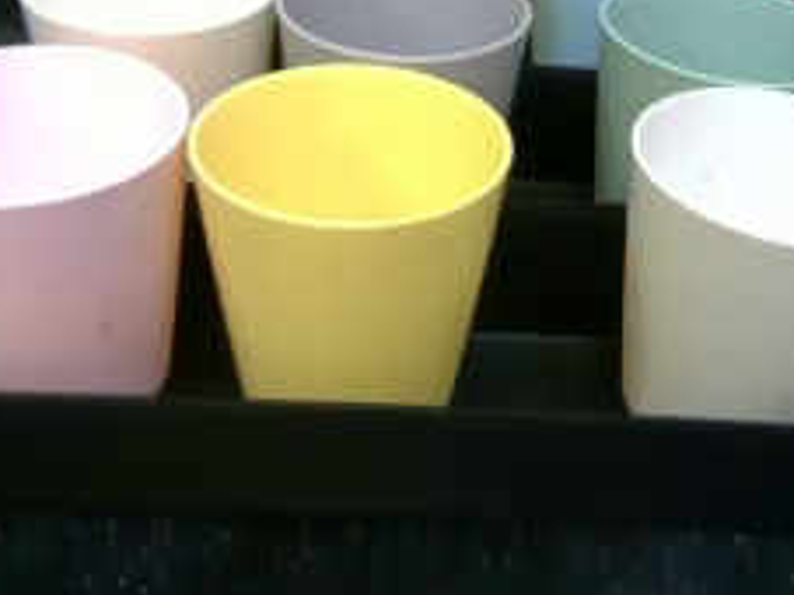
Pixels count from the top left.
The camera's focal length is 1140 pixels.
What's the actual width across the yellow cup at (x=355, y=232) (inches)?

2.5in

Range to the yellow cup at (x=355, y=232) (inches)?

9.2in

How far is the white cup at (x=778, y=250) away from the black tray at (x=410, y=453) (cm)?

9.6cm

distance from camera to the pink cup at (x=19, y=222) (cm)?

23.5cm

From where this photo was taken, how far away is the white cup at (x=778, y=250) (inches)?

9.5in

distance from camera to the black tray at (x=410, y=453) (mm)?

266mm

